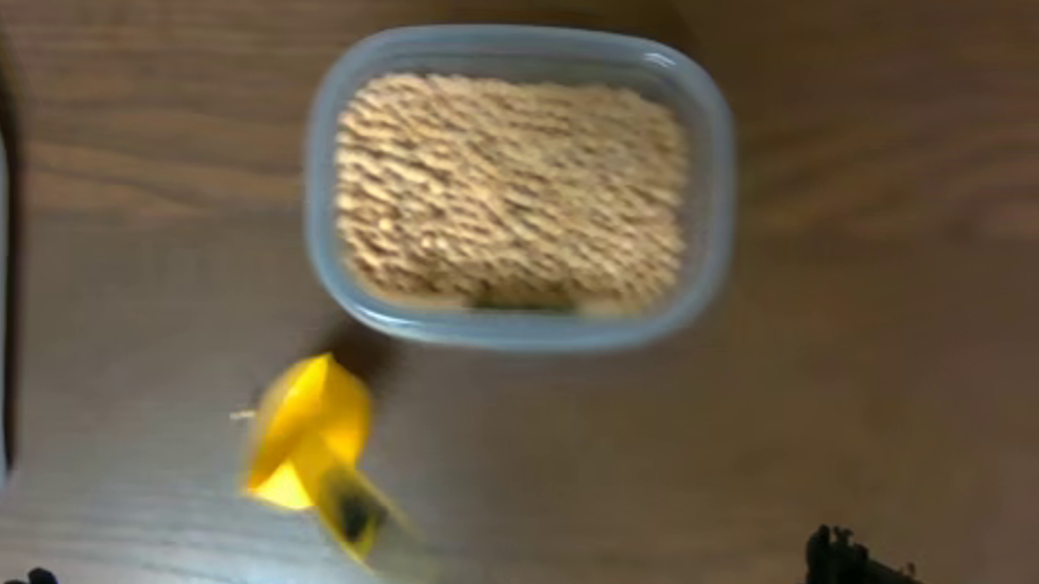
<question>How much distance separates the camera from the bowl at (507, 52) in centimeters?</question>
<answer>As far as I can tell, the bowl at (507, 52) is 28.1 centimetres from the camera.</answer>
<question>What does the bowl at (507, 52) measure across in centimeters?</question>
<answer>The breadth of the bowl at (507, 52) is about 16.1 centimetres.</answer>
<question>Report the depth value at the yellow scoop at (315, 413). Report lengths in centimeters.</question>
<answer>The camera depth at the yellow scoop at (315, 413) is 29.3 centimetres.</answer>
